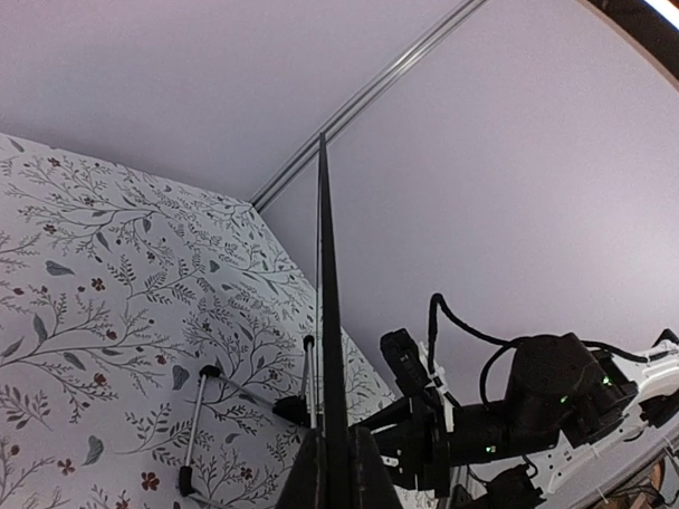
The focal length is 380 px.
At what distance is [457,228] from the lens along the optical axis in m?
0.739

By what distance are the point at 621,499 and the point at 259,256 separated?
95.0cm

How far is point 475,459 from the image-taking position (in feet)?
0.936

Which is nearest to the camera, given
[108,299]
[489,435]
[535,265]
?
[489,435]

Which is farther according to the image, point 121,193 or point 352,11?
point 352,11

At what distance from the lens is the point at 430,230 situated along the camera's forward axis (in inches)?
29.87

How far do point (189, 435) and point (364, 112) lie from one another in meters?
0.746

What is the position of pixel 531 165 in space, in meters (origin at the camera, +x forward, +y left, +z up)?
(0.689, -0.387, 0.178)

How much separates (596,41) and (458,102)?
378mm

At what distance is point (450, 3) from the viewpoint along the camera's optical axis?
0.711m

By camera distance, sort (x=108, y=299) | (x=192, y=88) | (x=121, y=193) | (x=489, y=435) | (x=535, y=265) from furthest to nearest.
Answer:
(x=535, y=265), (x=192, y=88), (x=121, y=193), (x=108, y=299), (x=489, y=435)

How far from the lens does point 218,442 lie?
12.50 inches

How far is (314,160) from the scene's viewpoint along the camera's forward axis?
861mm

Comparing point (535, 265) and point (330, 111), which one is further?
point (330, 111)

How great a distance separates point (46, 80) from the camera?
33.3 cm

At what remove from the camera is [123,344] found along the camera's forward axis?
0.310 metres

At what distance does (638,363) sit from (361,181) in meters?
0.639

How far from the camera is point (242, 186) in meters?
0.823

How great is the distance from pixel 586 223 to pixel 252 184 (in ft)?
2.362

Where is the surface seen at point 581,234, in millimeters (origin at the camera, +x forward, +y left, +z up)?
(645, -475, 37)

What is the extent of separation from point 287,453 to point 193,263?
28.2 cm

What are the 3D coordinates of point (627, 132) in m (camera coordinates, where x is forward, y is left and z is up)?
(0.610, -0.600, 0.253)

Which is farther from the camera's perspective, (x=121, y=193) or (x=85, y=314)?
(x=121, y=193)
